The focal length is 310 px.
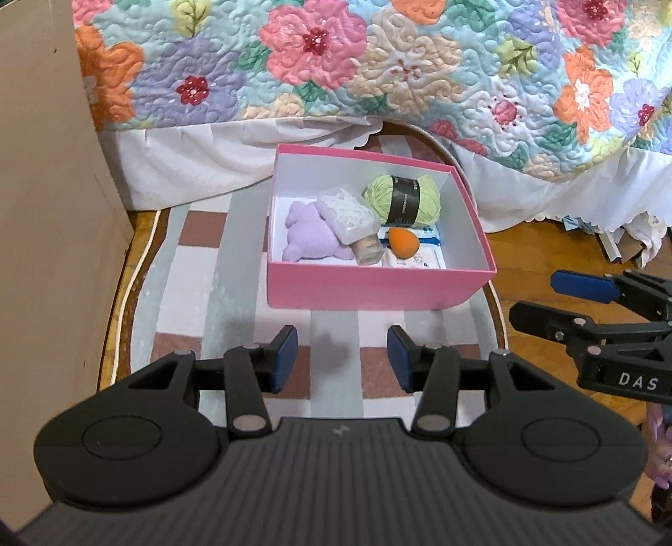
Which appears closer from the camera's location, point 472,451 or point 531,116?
point 472,451

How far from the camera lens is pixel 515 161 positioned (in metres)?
0.44

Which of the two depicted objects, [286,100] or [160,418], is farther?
[286,100]

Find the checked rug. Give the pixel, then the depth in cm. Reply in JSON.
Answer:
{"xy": [235, 269], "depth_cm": 41.3}

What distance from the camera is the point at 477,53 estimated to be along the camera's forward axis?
0.32 metres

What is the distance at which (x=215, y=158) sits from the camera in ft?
1.42

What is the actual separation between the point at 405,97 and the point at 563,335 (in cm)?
39.2

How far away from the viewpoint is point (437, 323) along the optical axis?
432 millimetres

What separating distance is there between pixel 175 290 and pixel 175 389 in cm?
35.4

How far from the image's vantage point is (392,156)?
45.0 cm

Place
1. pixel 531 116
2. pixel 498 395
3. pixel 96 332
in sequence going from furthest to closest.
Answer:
1. pixel 531 116
2. pixel 96 332
3. pixel 498 395

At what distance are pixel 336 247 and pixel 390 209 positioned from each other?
0.10 meters

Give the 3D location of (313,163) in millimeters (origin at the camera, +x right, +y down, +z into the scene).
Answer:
(-39, -144, 448)

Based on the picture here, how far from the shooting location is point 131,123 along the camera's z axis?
1.081 ft

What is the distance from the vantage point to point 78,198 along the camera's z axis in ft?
0.81

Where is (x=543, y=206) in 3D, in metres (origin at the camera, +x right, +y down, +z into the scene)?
(0.392, -0.105, 0.508)

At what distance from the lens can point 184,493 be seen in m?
0.04

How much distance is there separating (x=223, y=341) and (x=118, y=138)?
0.32 meters
